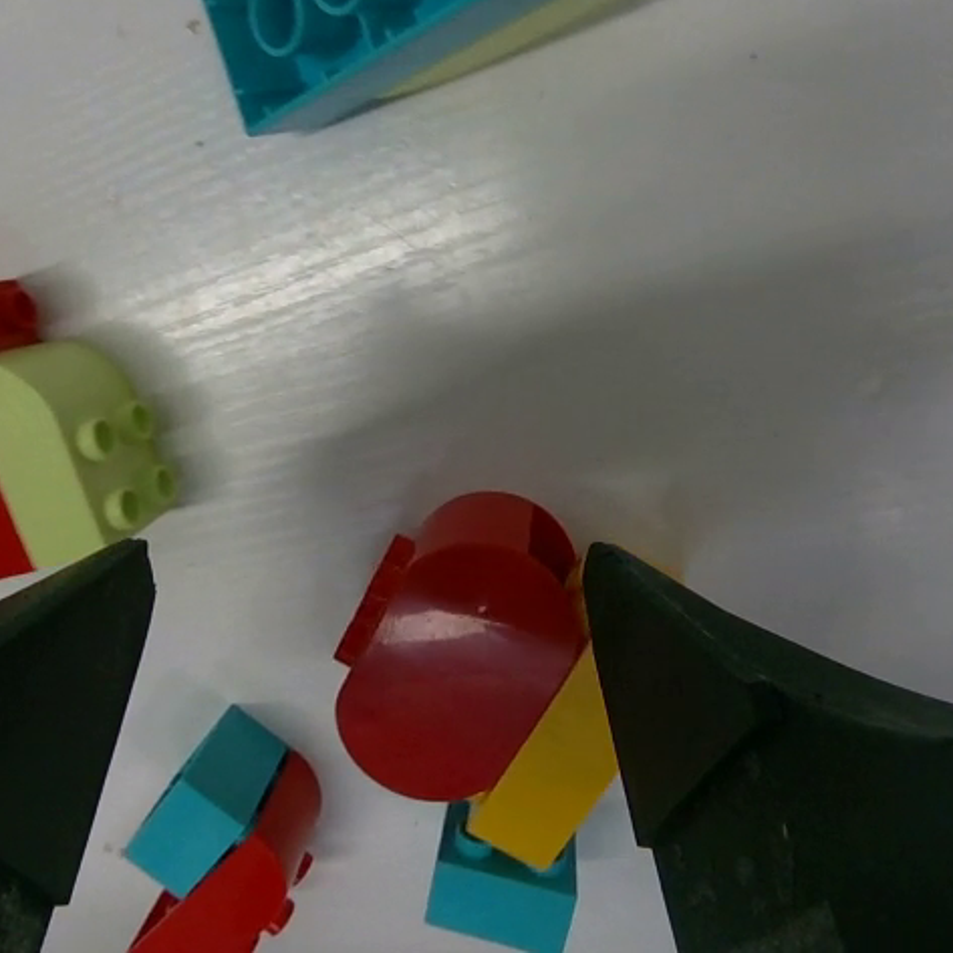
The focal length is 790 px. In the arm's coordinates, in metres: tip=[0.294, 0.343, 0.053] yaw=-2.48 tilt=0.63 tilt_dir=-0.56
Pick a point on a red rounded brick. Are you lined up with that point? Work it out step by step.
Red rounded brick: at (464, 667)
Going straight down, the gripper lands at: (411, 503)
Error right in the image ~ 0.019 m
Error up in the image ~ -0.021 m
Image right, in the arm's axes = (cos(yaw), sin(yaw)) = (cos(-2.48), sin(-2.48)) = (-0.789, -0.614)
Image up, in the arm's axes = (-sin(yaw), cos(yaw)) = (0.614, -0.789)
Move = error right * image right + error up * image up = 0.019 * (-0.789, -0.614) + (-0.021) * (0.614, -0.789) = (-0.028, 0.005) m
Target = tip + move = (0.294, 0.343) + (-0.028, 0.005) = (0.266, 0.348) m
Length of the move = sqrt((-0.028)**2 + 0.005**2) = 0.028 m
Lined up (within 0.02 m)? 0.028 >= 0.02, so no
